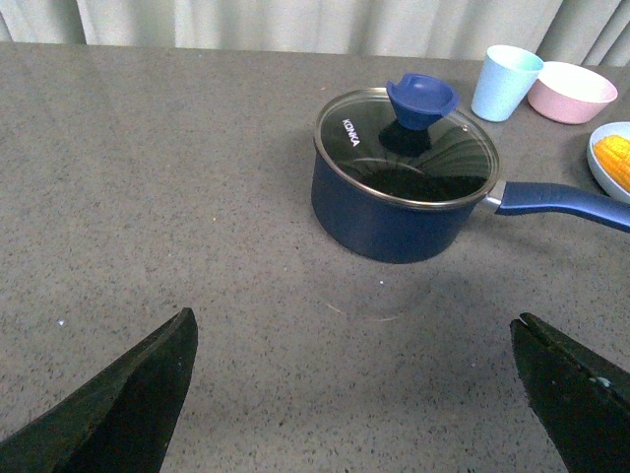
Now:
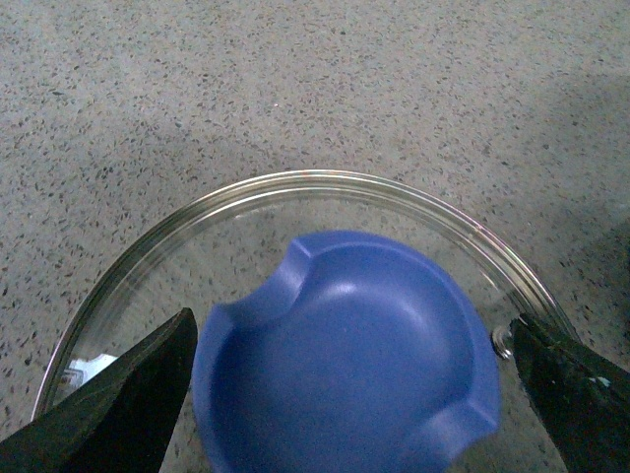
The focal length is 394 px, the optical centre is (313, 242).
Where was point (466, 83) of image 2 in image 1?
[249, 140]
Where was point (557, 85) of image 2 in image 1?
[289, 134]
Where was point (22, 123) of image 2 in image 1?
[49, 191]
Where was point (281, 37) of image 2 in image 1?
[160, 135]
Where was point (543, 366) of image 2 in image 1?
on the gripper
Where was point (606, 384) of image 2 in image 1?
on the gripper
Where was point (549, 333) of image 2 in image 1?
on the gripper
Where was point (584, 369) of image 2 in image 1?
on the gripper
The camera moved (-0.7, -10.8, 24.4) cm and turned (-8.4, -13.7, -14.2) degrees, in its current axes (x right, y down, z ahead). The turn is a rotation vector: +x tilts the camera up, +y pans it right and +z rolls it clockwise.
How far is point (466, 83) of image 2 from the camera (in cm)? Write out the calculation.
Same point in image 1: (249, 140)
Lens distortion: small
Corrected for the turn = (249, 140) rotated by (8.4, 13.7, 14.2) degrees = (378, 75)
Parallax in x = 378 - 466 = -88 px
Pixels from centre = 378 - 313 = 65 px
Depth = (focal length · move right - pixels from centre · move ahead) / parallax = (394 · (-0.7) - 65 · 24.4) / (-88) = (-275.8 - 1586) / (-88) = -1861.8 / (-88) = 21.2 cm
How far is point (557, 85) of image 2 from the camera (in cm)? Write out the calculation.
Same point in image 1: (289, 134)
Lens distortion: small
Corrected for the turn = (289, 134) rotated by (8.4, 13.7, 14.2) degrees = (422, 75)
Parallax in x = 422 - 557 = -135 px
Pixels from centre = 422 - 313 = 109 px
Depth = (focal length · move right - pixels from centre · move ahead) / parallax = (394 · (-0.7) - 109 · 24.4) / (-135) = (-275.8 - 2659.6) / (-135) = -2935.4 / (-135) = 21.7 cm
